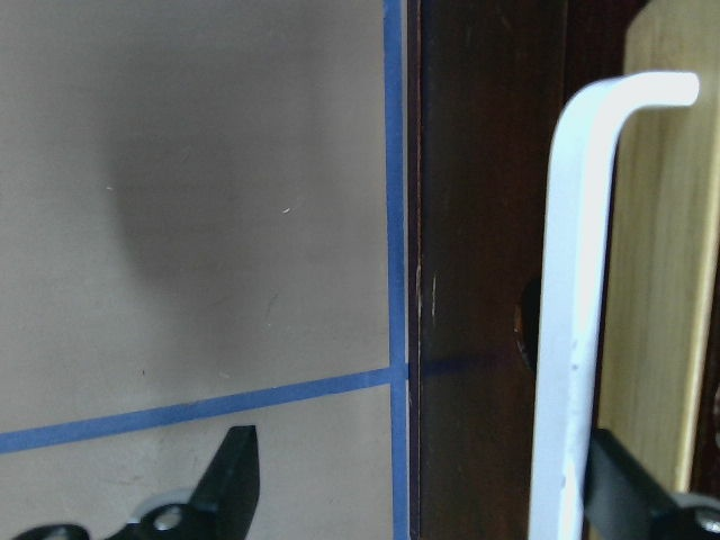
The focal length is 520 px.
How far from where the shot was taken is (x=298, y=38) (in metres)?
0.248

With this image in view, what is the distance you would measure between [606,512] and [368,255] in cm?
17.6

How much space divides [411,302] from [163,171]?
14.2 cm

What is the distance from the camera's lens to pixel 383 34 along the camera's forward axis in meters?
0.261

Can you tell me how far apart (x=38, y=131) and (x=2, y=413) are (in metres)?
0.126

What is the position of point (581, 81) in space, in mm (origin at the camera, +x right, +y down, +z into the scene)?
(70, -61, 168)

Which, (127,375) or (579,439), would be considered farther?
(127,375)

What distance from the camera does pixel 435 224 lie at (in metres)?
0.259

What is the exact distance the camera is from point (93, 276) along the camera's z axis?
9.28 inches

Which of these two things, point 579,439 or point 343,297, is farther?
point 343,297

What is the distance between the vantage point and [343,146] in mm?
264

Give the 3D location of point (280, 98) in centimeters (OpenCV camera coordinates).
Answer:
(-3.9, -8.3, 25.0)

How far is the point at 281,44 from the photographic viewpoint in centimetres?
24.6

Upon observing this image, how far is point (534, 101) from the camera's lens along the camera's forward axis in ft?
0.618

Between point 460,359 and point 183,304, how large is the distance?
0.448 feet

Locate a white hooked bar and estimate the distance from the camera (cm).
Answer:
[574,316], 12.4 cm

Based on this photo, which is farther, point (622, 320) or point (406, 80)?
point (406, 80)

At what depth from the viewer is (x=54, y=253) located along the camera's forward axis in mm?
229
